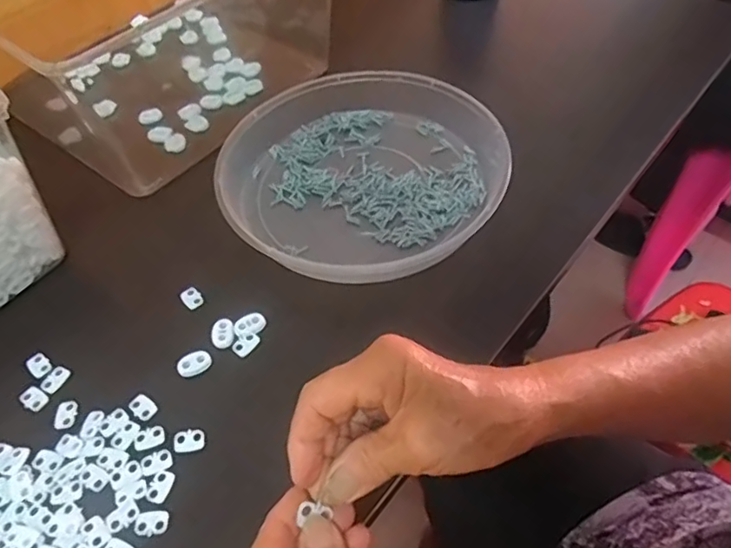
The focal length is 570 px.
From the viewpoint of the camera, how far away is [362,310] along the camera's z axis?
0.414 meters

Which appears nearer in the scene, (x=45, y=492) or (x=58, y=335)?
(x=45, y=492)

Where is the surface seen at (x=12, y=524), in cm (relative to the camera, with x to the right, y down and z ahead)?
(-20.6, 14.6, 33.2)

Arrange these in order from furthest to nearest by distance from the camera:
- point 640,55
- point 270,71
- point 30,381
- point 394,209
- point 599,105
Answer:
point 599,105, point 640,55, point 270,71, point 394,209, point 30,381

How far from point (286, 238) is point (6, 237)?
7.94 inches

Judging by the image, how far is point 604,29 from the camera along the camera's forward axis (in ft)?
2.553

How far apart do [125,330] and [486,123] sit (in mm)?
337

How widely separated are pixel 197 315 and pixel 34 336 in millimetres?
119

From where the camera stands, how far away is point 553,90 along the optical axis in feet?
2.975

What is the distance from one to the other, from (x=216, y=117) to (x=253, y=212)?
0.491 ft

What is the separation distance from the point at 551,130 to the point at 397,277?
66.9cm

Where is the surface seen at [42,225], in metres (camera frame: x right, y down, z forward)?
(-0.247, -0.038, 0.435)

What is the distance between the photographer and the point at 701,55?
2.402ft

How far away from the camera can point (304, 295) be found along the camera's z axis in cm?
41.5

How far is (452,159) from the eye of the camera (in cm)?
50.6

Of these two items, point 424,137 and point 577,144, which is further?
point 577,144

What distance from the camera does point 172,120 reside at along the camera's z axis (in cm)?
57.2

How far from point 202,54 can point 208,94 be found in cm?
8.1

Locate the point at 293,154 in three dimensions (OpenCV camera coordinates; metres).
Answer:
(-0.067, -0.110, 0.523)

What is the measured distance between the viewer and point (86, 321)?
1.383 ft

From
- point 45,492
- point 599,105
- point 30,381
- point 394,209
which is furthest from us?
point 599,105

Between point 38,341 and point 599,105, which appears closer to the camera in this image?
point 38,341

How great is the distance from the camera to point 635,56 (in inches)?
30.86
